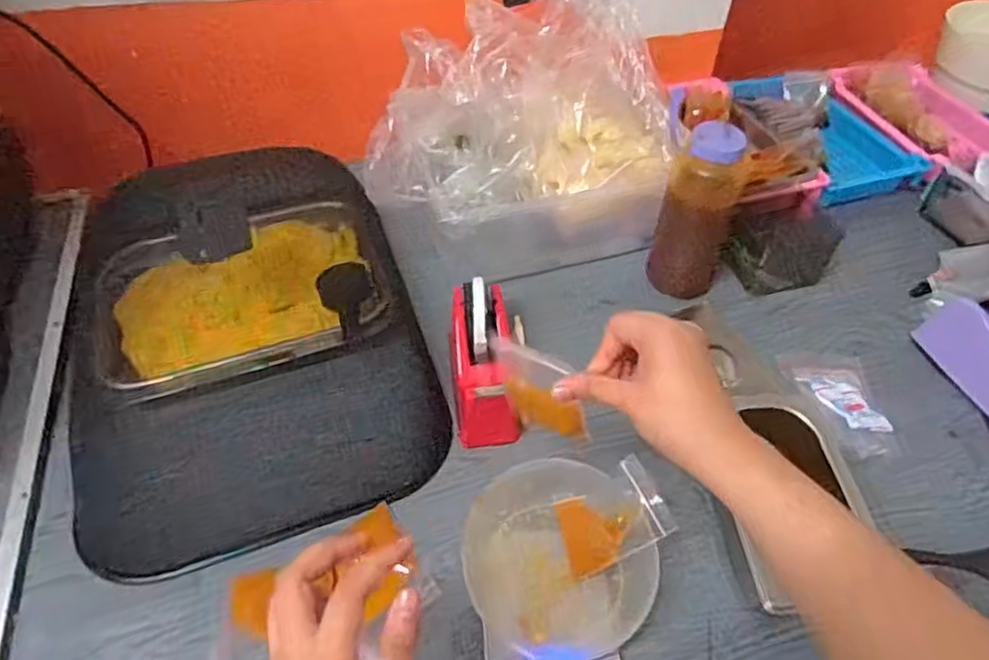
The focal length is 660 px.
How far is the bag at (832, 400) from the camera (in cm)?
69.1
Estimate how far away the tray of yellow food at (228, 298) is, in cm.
71.9
